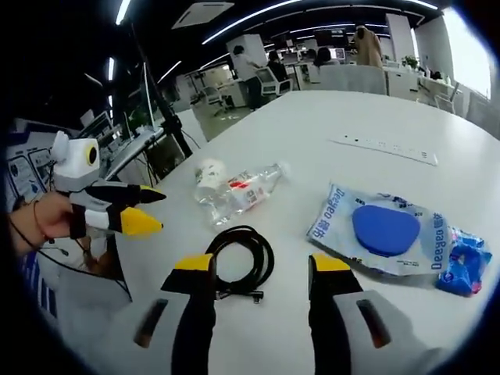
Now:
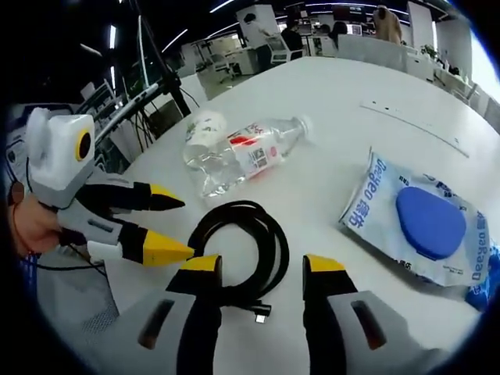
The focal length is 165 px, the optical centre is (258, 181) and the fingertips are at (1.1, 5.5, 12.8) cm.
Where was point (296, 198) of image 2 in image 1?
[278, 221]
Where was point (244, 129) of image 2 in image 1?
[239, 175]
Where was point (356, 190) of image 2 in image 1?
[318, 213]
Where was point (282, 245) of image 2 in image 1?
[268, 252]
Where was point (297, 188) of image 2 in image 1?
[278, 215]
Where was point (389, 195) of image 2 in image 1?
[346, 214]
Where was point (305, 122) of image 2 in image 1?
[283, 166]
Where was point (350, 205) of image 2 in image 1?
[314, 223]
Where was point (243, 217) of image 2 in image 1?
[242, 237]
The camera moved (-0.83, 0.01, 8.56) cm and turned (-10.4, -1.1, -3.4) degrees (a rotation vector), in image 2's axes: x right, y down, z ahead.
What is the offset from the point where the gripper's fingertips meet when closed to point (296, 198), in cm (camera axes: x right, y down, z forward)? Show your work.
In image 1: (278, 221)
Lens distortion: small
Corrected for the turn = (278, 221) rotated by (10.4, 1.1, 3.4) degrees = (279, 192)
Shift in x = 279 - 296 = -17 px
Pixels from centre = 279 - 258 = 21 px
Depth = (focal length × move right - pixels from centre × move ahead) / shift = (165 × (-0.83) - 21 × 8.56) / (-17) = (-136.95 - 179.76) / (-17) = -316.71 / (-17) = 18.6 cm
Right of the camera = (x - centre x) × depth / focal length = (296 - 258) × 18.6 / 165 = 4.3 cm
Down from the camera = (y - centre y) × depth / focal length = (198 - 181) × 18.6 / 165 = 1.9 cm
Offset = (right, down, depth) - fingertips = (4.3, 1.9, 18.6) - (1.1, 5.5, 12.8) = (3.2, -3.6, 5.8) cm
Between the fingers? no
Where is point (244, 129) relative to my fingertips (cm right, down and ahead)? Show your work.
In image 1: (239, 175)
Lens distortion: too large to triangulate
Estimated depth ≈ 19.8 cm
Right of the camera ≈ -1.8 cm
Down from the camera ≈ -6.6 cm
Offset = (right, down, depth) - fingertips = (-1.8, -6.6, 19.8) - (1.1, 5.5, 12.8) = (-2.9, -12.1, 7.0) cm
Between the fingers? no
